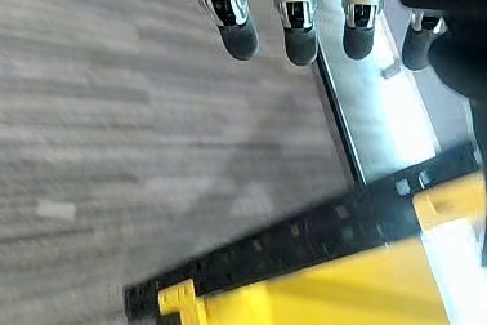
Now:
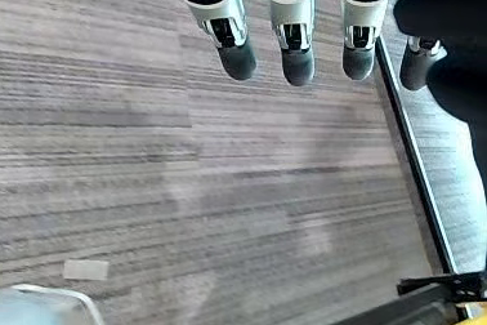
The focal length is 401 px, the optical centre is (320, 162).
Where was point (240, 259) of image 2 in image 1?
[192, 214]
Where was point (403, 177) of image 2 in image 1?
[337, 156]
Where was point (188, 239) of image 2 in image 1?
[146, 193]
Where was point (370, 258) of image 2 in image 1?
hidden
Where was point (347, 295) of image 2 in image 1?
hidden
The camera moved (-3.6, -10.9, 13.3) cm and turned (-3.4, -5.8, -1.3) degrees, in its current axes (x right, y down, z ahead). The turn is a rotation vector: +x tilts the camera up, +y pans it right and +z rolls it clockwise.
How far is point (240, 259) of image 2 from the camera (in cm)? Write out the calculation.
Match in image 1: (192, 214)
Lens distortion: small
Corrected for the turn = (192, 214) rotated by (3.4, 5.8, 1.3) degrees = (235, 187)
Disparity in y = 187 - 259 = -72 px
Pixels from centre = 187 - 162 = 25 px
Depth = (focal length × move down - pixels from centre × move ahead) / disparity = (401 × (-10.9) - 25 × 13.3) / (-72) = (-4370.9 - 332.5) / (-72) = -4703.4 / (-72) = 65.3 cm
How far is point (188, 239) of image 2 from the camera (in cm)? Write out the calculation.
Match in image 1: (146, 193)
Lens distortion: small
Corrected for the turn = (146, 193) rotated by (3.4, 5.8, 1.3) degrees = (192, 165)
Disparity in y = 165 - 239 = -74 px
Pixels from centre = 165 - 162 = 3 px
Depth = (focal length × move down - pixels from centre × move ahead) / disparity = (401 × (-10.9) - 3 × 13.3) / (-74) = (-4370.9 - 39.9) / (-74) = -4410.8 / (-74) = 59.6 cm
